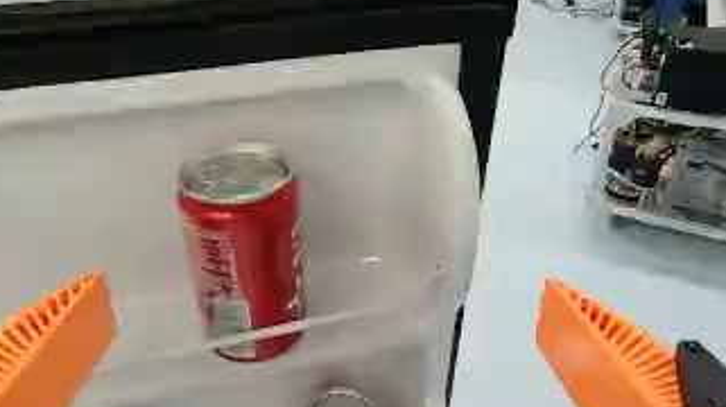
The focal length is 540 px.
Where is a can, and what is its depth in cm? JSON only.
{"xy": [243, 188], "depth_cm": 24.4}
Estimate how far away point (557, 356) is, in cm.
17.1
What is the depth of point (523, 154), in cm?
181.4
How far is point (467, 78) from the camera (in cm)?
29.5
